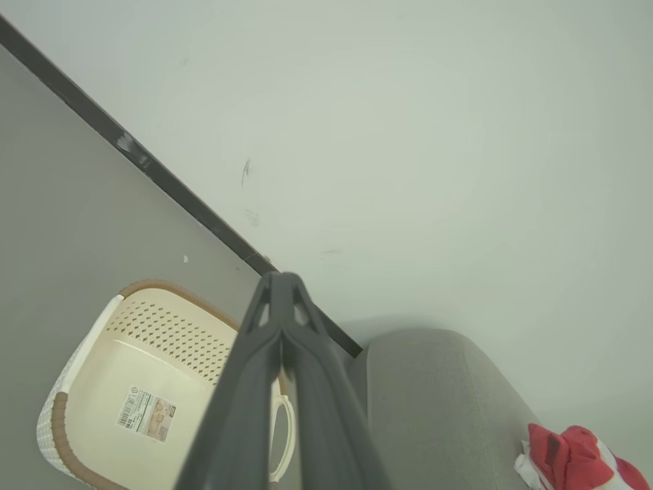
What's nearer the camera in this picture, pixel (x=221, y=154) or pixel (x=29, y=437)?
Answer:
Pixel (x=29, y=437)
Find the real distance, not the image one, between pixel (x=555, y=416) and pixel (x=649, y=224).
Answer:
Approx. 0.723 m
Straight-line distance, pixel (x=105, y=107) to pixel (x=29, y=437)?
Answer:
Approx. 0.528 m
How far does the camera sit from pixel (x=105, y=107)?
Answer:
Approx. 0.559 m
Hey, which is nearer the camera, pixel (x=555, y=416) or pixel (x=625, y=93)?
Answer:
Pixel (x=625, y=93)
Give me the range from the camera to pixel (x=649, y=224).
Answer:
Approx. 0.616 m
